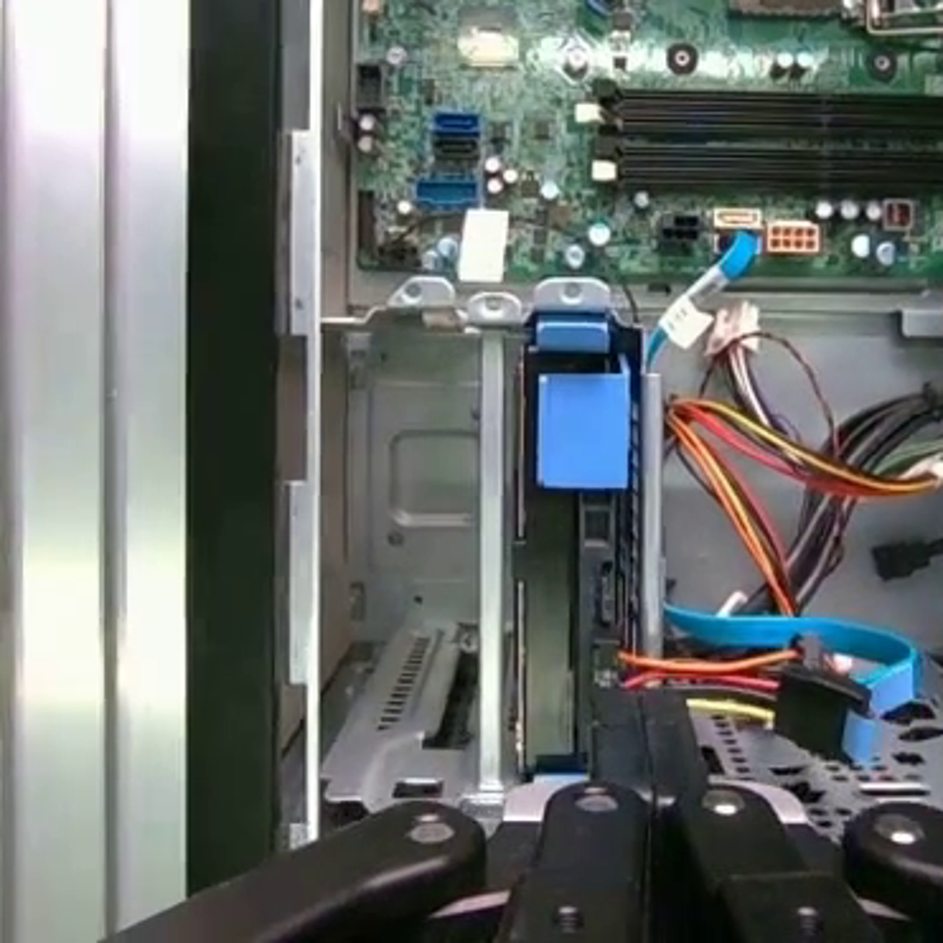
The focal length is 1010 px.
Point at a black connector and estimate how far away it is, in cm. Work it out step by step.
Position in the image: (819, 702)
Edges: (779, 689), (849, 725)
Span in the image = sqrt((849 - 779)**2 + (725 - 689)**2) = 79 px
Physical span ~ 1.4 cm
Depth = focal length * physical span / span in the image = 1010 * 1.4 / 79 = 17.9 cm
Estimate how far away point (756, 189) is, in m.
0.370
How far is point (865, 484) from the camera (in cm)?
31.7
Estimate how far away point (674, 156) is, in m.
0.367
